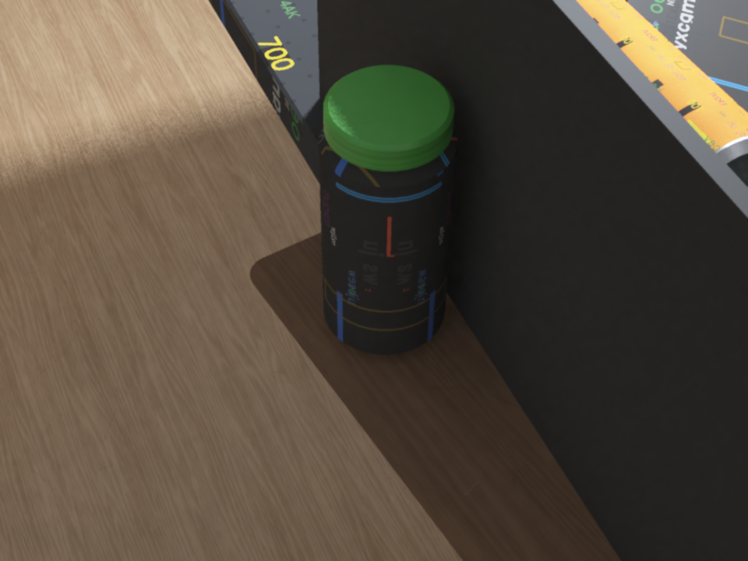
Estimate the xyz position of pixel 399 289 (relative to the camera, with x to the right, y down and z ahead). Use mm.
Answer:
(12, 4, 603)

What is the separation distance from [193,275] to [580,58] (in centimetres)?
145.2

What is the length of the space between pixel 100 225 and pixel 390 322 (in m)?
1.388

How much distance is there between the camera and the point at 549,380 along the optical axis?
0.582 m

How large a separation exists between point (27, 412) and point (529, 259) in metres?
1.276

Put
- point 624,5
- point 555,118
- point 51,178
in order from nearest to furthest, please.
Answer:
1. point 555,118
2. point 624,5
3. point 51,178

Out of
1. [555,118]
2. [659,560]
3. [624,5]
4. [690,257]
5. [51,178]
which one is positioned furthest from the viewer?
[51,178]

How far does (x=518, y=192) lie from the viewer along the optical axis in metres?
0.552

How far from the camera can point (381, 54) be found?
654 millimetres

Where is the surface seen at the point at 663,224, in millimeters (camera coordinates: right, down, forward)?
(98, -19, 448)

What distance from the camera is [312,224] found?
6.390ft

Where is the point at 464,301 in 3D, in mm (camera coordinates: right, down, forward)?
(45, 10, 652)

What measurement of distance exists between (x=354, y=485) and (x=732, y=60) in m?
1.080

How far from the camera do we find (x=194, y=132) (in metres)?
2.081

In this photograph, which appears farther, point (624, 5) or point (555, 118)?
point (624, 5)

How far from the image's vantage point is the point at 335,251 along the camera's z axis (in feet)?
1.965

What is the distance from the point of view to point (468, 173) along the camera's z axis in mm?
596

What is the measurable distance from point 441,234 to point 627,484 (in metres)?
0.138

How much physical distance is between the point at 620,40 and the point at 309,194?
4.689 ft

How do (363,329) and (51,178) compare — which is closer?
(363,329)

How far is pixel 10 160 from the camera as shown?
6.675 feet

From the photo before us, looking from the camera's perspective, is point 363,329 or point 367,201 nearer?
point 367,201

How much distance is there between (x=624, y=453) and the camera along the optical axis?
21.00 inches
